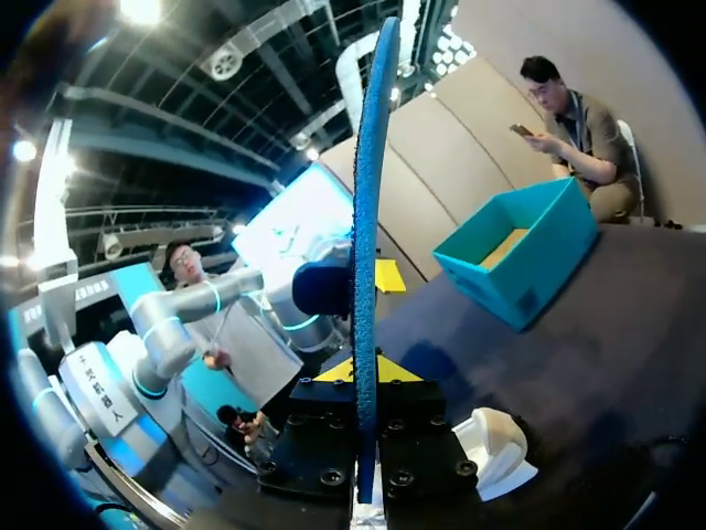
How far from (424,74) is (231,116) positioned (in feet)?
15.929

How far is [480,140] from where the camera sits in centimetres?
192.1

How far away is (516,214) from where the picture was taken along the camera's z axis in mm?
594

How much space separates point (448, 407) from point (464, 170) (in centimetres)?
224.4

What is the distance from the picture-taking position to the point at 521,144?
1.761 meters

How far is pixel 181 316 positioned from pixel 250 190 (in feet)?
20.955

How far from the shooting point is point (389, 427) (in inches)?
2.52

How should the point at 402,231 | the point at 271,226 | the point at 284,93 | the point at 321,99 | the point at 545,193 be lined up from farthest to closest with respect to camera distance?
the point at 321,99 > the point at 284,93 > the point at 402,231 > the point at 271,226 > the point at 545,193

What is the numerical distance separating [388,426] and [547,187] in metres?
0.571

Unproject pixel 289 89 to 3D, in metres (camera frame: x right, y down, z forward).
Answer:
(-1.684, -3.855, 3.611)

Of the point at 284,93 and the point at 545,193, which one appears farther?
the point at 284,93

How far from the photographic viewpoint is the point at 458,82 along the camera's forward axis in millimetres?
1689

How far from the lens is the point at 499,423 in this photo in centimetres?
15.3

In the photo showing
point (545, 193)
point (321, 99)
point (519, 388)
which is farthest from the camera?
point (321, 99)

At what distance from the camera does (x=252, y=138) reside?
441.1cm

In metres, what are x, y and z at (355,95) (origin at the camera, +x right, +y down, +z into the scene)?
(-0.309, -4.150, 4.335)

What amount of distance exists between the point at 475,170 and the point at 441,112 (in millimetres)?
712

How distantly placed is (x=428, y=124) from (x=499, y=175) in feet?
2.928

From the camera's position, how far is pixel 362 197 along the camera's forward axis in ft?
0.227

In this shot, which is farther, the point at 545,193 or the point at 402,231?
the point at 402,231

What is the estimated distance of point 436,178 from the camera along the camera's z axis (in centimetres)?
205.5

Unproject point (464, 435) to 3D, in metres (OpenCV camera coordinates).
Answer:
(0.105, 0.179, 0.192)

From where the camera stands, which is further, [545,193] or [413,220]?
[413,220]
